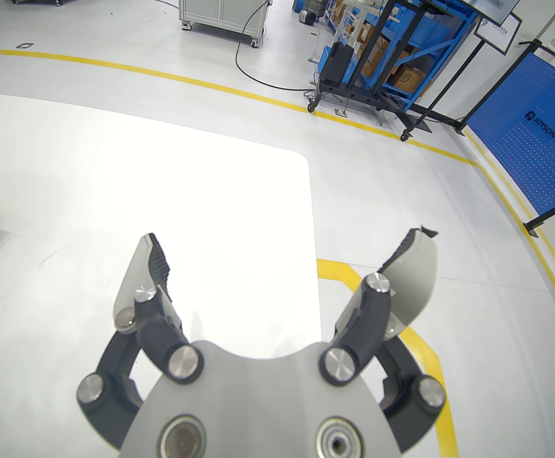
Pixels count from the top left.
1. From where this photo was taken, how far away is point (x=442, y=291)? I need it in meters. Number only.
1.12
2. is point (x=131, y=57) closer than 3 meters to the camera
yes
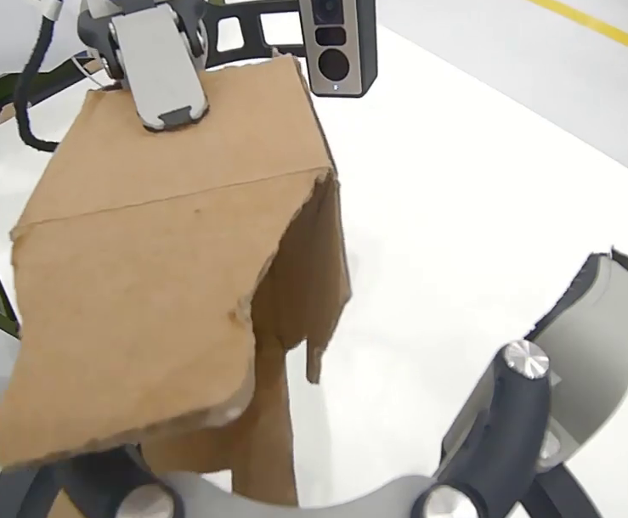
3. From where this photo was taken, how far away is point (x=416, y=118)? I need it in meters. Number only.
0.49
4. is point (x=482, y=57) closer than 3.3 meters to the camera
yes
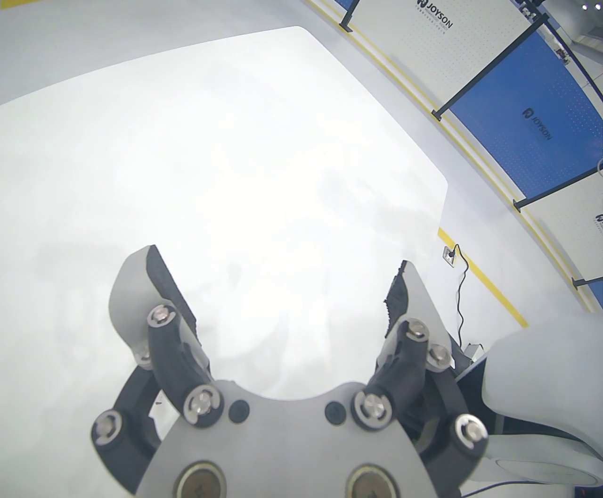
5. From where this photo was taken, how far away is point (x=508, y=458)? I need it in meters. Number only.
0.33
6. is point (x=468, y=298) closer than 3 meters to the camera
yes
